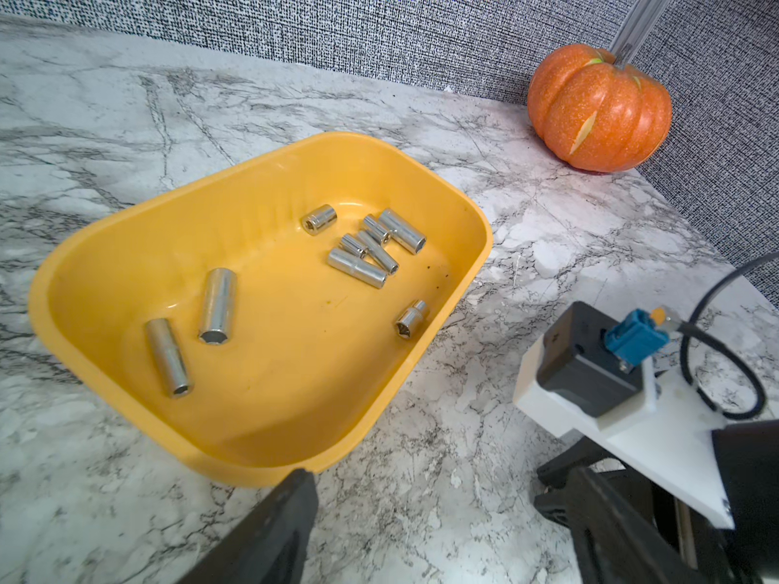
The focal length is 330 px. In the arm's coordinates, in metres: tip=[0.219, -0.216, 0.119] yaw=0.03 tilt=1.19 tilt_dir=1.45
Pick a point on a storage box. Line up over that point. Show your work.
Storage box: pixel (160, 237)
Where the gripper would land: (367, 528)
Gap right in the image ≈ -0.137 m
Gap up in the image ≈ 0.116 m
Image right, in the arm's axes = (cos(yaw), sin(yaw)) = (cos(0.03), sin(0.03)) = (1.000, 0.030)
Image up, in the arm's axes = (-sin(yaw), cos(yaw)) = (-0.030, 1.000)
Move = gap right × image right + gap up × image up = -0.137 × (1.000, 0.030) + 0.116 × (-0.030, 1.000) = (-0.140, 0.112) m
Goal = tip + move = (0.219, -0.216) + (-0.140, 0.112) = (0.079, -0.104) m
Distance to move = √((-0.140)² + 0.112²) = 0.179 m
Already lined up (within 0.02 m)? 0.179 ≥ 0.02, so no
